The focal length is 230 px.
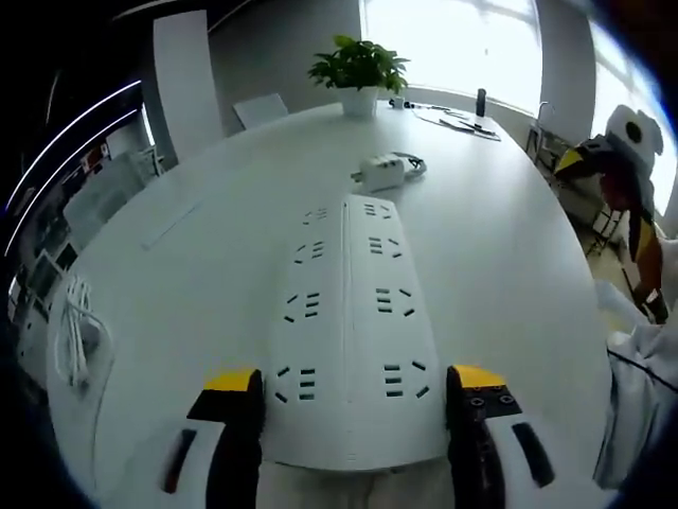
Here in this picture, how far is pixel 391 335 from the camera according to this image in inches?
4.25

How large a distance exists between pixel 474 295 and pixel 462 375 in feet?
0.265

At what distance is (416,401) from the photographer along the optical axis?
8.5 cm

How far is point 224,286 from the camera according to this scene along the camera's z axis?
0.175 meters

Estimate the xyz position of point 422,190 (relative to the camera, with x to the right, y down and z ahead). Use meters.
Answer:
(0.094, -0.098, 0.264)

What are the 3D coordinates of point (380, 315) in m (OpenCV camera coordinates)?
(0.017, 0.025, 0.115)

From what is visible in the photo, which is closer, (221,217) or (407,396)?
(407,396)

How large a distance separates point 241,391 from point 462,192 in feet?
1.016

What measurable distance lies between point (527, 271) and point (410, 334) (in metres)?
0.147

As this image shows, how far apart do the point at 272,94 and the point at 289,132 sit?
3.323 feet

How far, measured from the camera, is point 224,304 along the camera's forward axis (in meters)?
0.162

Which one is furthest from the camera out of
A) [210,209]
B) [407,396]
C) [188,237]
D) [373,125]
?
[373,125]

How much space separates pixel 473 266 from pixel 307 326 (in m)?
0.144

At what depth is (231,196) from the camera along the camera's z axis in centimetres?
29.9

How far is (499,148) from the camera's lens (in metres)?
0.444

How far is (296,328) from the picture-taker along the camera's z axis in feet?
0.374

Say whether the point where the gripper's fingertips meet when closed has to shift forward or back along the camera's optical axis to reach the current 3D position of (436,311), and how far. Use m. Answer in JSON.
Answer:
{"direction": "forward", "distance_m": 0.022}

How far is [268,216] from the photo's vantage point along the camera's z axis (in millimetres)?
244

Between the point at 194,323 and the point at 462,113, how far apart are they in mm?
1452

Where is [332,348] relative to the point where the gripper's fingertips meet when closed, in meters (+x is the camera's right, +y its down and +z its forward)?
(-0.005, -0.012, -0.022)

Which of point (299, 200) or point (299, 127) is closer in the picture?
point (299, 200)

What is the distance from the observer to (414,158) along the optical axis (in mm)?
306

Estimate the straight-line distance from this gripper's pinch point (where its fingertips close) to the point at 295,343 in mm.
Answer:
32

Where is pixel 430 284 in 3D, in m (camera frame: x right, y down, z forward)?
(0.062, 0.013, 0.162)

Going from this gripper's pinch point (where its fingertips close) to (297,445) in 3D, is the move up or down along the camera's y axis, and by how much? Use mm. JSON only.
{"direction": "down", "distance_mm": 22}

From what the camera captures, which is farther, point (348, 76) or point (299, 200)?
point (348, 76)

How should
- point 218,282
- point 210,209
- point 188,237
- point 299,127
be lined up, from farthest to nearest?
point 299,127 → point 210,209 → point 188,237 → point 218,282
